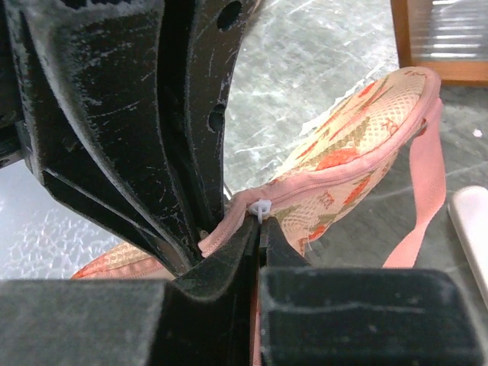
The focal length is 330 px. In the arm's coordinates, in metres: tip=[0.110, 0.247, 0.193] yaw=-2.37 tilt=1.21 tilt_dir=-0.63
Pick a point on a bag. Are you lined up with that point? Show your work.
Bag: at (336, 167)
Going straight down, the gripper lands at: (261, 222)
Offset right in the image ~ 0.033 m
Offset up in the image ~ 0.025 m
Image right, in the arm's axes = (cos(yaw), sin(yaw)) = (cos(-2.37), sin(-2.37)) = (-0.717, -0.697)
Image up, in the arm's axes = (-sin(yaw), cos(yaw)) = (0.697, -0.717)
Move = offset right * image right + offset up * image up = 0.033 * (-0.717, -0.697) + 0.025 * (0.697, -0.717) = (-0.006, -0.041) m
Target = tip + move = (0.110, 0.247) + (-0.006, -0.041) = (0.104, 0.206) m
Length of the move = sqrt((-0.006)**2 + (-0.041)**2) = 0.041 m
Lined up (within 0.02 m)? 0.041 >= 0.02, so no
